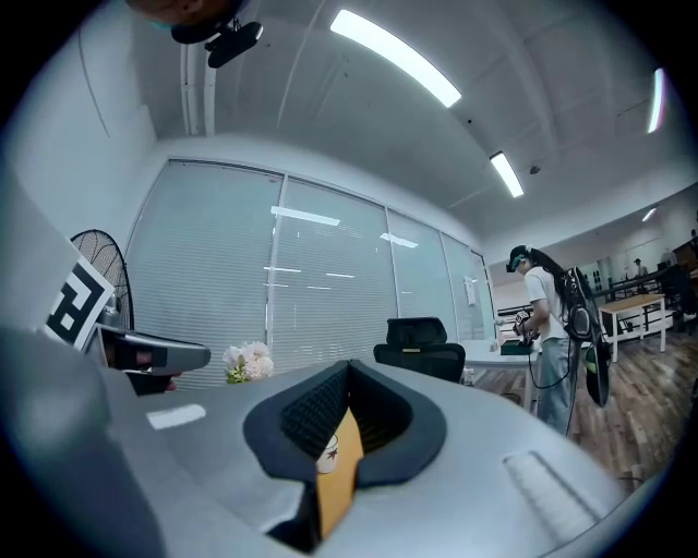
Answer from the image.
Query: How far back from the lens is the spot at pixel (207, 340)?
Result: 78.1 centimeters
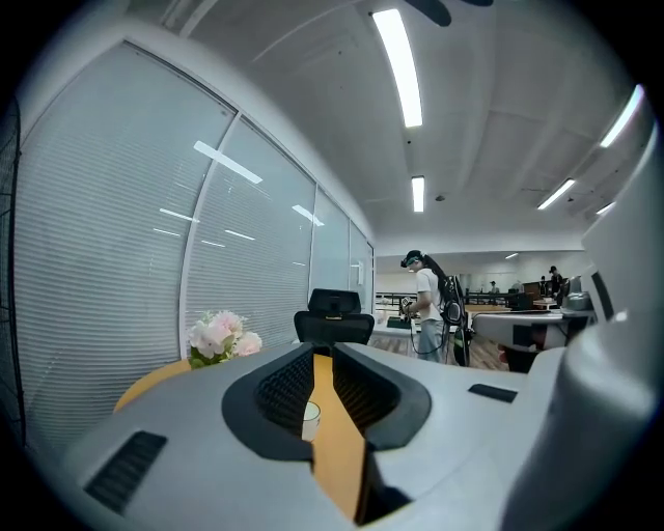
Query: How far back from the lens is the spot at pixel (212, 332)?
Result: 20.1 centimeters
